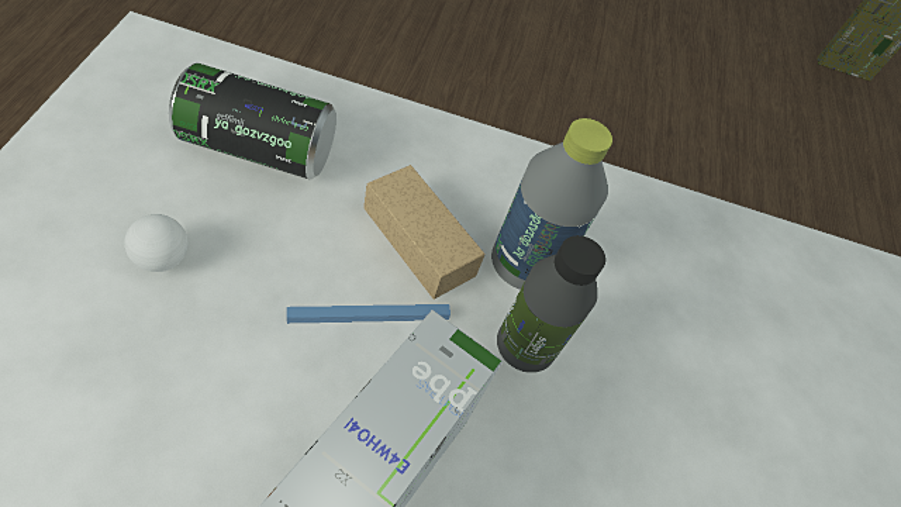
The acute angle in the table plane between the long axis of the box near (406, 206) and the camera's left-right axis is 53 degrees.
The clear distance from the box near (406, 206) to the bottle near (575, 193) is 19 mm.
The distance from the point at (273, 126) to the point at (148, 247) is 134 mm.
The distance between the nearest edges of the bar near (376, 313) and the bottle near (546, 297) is 40 mm.
